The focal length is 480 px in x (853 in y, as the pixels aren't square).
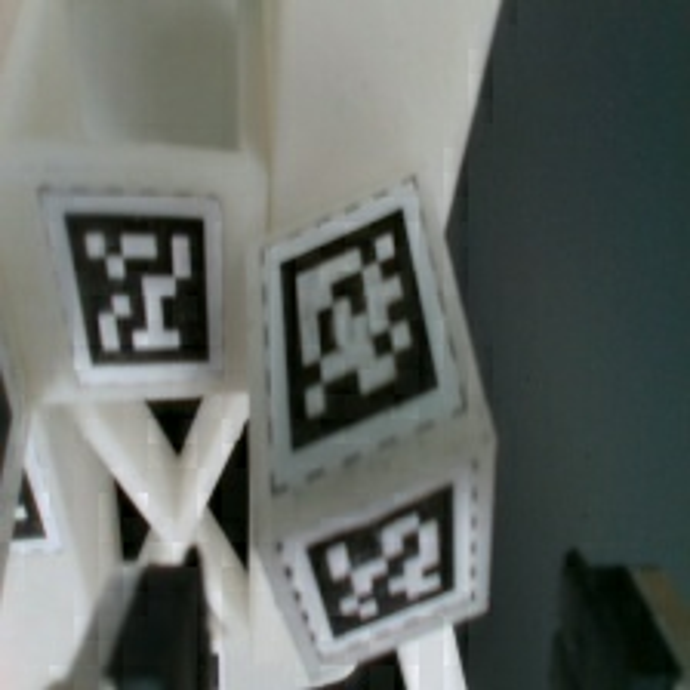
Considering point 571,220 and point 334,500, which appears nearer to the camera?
point 334,500

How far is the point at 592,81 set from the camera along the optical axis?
0.198 meters

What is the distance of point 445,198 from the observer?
8.2 cm

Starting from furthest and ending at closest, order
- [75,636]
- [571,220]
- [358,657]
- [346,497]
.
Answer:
[571,220] > [75,636] > [358,657] > [346,497]

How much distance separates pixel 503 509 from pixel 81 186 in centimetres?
19.0

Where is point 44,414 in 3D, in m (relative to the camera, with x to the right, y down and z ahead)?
(-0.059, 0.008, 0.094)

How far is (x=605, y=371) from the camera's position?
0.724 ft

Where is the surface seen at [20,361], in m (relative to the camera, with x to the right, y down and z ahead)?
(-0.056, 0.002, 0.083)

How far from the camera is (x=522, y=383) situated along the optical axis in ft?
0.692

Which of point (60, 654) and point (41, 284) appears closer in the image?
point (41, 284)

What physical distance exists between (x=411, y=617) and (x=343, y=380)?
0.028 meters

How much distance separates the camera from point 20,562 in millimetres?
111

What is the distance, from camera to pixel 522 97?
19.2 centimetres

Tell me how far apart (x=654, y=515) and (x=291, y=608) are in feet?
0.768

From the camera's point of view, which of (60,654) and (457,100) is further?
(60,654)

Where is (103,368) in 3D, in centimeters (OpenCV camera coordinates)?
(-4.4, 0.3, 8.8)

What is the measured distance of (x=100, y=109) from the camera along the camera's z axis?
0.388 feet

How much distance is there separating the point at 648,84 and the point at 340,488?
0.667 ft

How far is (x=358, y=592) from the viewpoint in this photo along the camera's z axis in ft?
0.240

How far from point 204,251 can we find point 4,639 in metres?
0.092

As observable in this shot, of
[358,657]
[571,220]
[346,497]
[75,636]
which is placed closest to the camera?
[346,497]

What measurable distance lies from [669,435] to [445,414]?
22.5 centimetres

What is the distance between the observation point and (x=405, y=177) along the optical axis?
0.079 m
